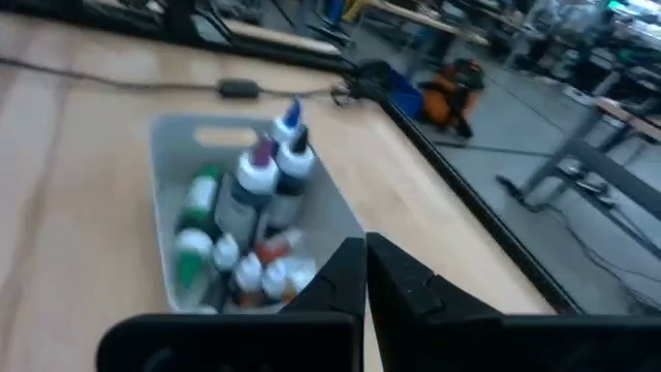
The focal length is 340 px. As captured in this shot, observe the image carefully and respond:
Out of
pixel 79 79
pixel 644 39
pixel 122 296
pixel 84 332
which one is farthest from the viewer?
pixel 644 39

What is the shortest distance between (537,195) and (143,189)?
286.6cm

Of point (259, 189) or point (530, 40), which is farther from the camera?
point (530, 40)

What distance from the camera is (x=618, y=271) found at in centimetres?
219.4

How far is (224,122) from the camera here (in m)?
0.31

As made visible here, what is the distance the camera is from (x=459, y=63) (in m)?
2.72

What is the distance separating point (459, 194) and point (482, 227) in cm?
6.3

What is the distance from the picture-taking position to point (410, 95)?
268.0 centimetres

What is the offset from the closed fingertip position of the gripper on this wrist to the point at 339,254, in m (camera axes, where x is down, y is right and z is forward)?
(-0.001, -0.009, -0.022)

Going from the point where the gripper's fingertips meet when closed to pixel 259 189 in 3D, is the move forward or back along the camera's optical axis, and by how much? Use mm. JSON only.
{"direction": "forward", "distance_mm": 132}

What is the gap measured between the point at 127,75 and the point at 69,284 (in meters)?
0.31

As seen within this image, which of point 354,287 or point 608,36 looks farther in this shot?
point 608,36

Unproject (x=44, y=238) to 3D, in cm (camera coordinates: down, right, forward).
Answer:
(3.7, -21.4, 24.8)

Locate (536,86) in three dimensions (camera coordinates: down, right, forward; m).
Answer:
(-1.590, 3.187, 5.221)

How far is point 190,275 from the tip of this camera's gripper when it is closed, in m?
0.18

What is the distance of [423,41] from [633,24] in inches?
109.68

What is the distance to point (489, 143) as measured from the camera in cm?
310.8

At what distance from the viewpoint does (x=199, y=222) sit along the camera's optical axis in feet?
0.86

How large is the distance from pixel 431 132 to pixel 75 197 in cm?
277.5

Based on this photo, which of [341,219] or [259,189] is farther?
[341,219]

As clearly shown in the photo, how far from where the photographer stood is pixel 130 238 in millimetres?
273

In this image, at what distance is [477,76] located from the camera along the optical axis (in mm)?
2626

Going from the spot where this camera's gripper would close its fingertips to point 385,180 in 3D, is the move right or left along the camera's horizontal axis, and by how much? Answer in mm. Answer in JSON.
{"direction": "right", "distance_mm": 64}

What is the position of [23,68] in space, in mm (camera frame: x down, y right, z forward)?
(-135, -351, 380)

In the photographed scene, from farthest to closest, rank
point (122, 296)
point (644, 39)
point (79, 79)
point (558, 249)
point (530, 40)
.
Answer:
point (530, 40) > point (644, 39) > point (558, 249) > point (79, 79) > point (122, 296)

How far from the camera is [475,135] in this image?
311.6 cm

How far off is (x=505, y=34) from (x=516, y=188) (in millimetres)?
3350
